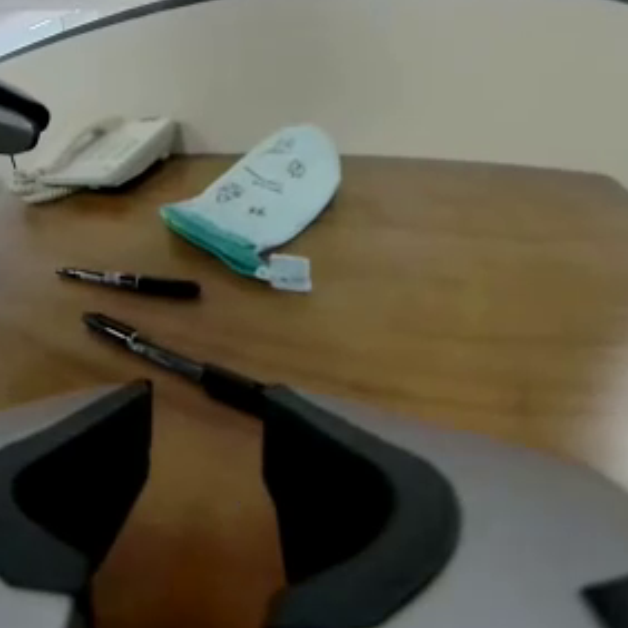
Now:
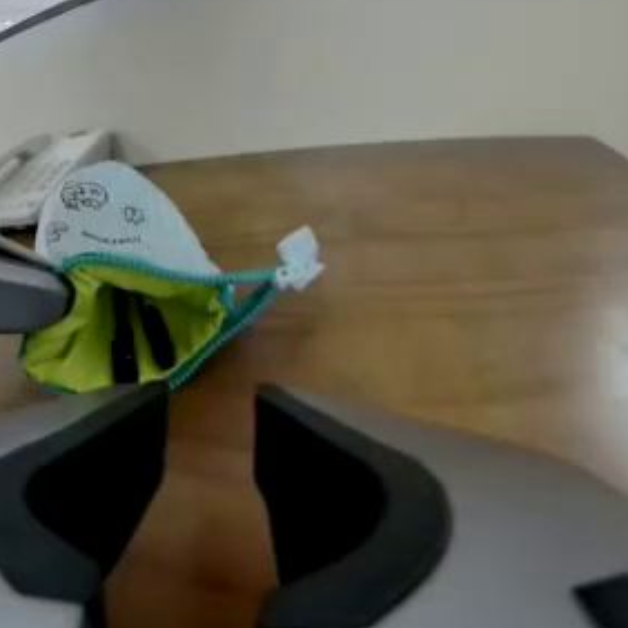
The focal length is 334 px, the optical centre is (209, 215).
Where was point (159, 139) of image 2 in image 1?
[218, 132]
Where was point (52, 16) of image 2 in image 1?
[138, 16]
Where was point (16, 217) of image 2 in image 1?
[92, 178]
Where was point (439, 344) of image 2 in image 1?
[419, 302]
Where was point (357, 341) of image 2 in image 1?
[355, 292]
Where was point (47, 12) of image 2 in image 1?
[134, 12]
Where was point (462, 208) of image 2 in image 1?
[466, 216]
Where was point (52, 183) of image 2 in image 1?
[123, 157]
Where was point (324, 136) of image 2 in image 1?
[361, 148]
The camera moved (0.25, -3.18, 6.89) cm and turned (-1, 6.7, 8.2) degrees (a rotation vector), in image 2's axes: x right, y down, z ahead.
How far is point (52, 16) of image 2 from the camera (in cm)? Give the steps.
Same point in image 1: (138, 16)
Lens distortion: too large to triangulate
Depth ≈ 43.4 cm
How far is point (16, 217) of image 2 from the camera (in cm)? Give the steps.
Same point in image 1: (92, 178)
Lens distortion: too large to triangulate
Depth ≈ 35.7 cm
